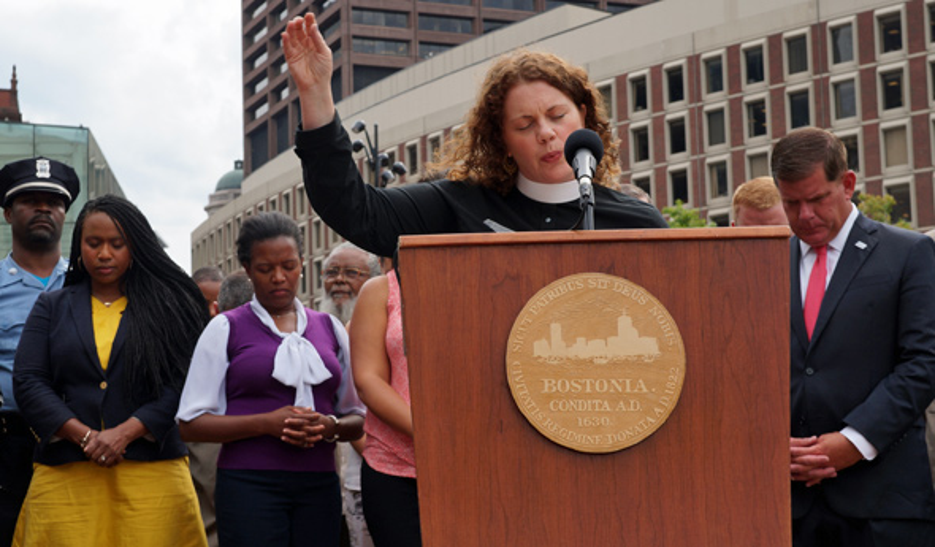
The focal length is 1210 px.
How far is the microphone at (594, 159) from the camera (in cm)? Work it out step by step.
Opposite edges: (579, 129), (579, 179)
Physical size across the line of sight ≈ 11.8 cm
Size in pixels = 179 - 129 = 50 px
Depth = focal length * physical size / size in pixels = 1210 * 11.8 / 50 = 285.6 cm
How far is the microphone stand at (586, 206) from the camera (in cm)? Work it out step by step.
Opposite edges: (585, 176), (588, 230)
Physical size across the line of sight ≈ 11.6 cm
Size in pixels = sqrt((588 - 585)^2 + (230 - 176)^2) = 54 px
Depth = focal length * physical size / size in pixels = 1210 * 11.6 / 54 = 259.9 cm
